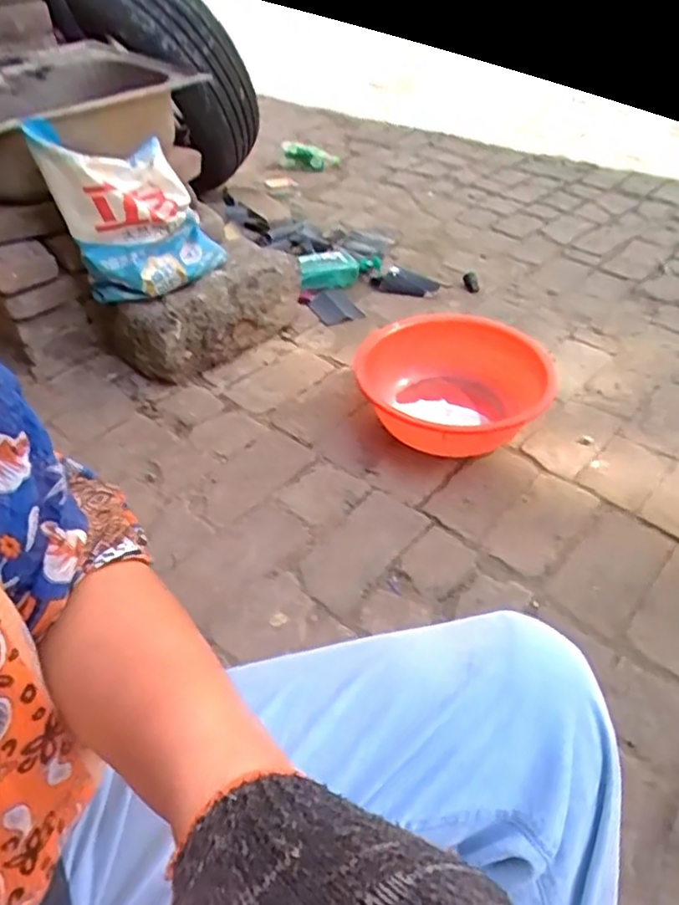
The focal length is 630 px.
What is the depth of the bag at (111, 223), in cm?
121.2
